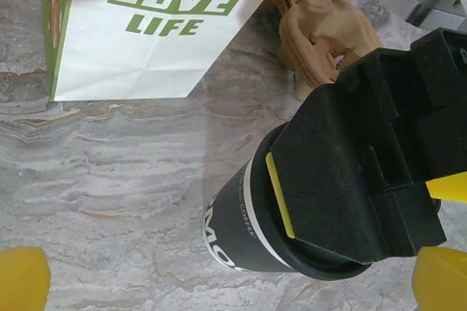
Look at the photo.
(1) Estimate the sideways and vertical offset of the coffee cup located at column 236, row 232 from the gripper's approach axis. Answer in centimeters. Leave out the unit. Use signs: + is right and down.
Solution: [0.4, 8.0]
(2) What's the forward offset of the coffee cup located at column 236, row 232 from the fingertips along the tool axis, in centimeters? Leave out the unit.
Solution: 10.5
